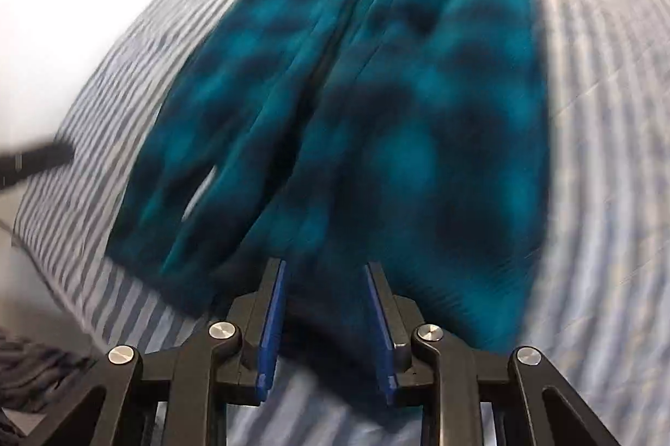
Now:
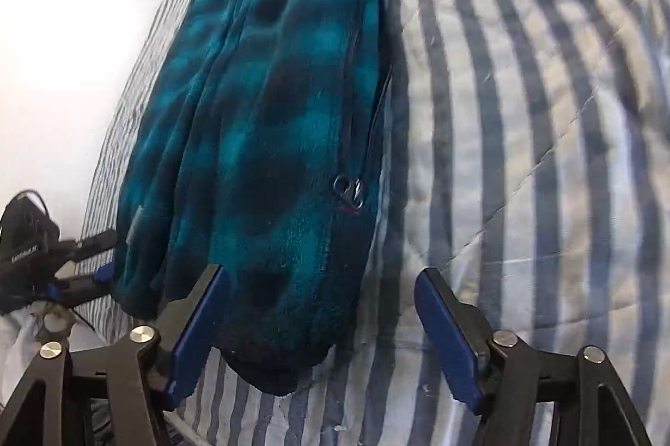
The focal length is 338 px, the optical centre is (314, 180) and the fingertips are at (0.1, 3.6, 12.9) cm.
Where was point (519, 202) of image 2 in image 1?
[614, 300]
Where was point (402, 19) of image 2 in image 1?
[554, 107]
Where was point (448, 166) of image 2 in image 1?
[575, 258]
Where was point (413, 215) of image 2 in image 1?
[537, 293]
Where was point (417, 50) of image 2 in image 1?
[566, 145]
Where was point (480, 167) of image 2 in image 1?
[598, 267]
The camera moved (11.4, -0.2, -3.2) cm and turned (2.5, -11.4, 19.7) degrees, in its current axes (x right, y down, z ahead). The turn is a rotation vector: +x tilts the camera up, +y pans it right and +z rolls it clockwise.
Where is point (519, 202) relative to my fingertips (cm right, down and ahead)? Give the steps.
In image 1: (614, 300)
Lens distortion: too large to triangulate
Estimated depth ~ 11.1 cm
Right of the camera ~ 7.8 cm
Down from the camera ~ 0.8 cm
Offset = (right, down, depth) - fingertips = (7.8, 0.8, 11.1) - (0.1, 3.6, 12.9) = (7.7, -2.8, -1.8) cm
Between the fingers? no
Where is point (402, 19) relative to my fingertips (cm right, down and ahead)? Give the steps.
In image 1: (554, 107)
Lens distortion: too large to triangulate
Estimated depth ~ 18.2 cm
Right of the camera ~ 5.3 cm
Down from the camera ~ -9.7 cm
Offset = (right, down, depth) - fingertips = (5.3, -9.7, 18.2) - (0.1, 3.6, 12.9) = (5.2, -13.3, 5.3) cm
Between the fingers? no
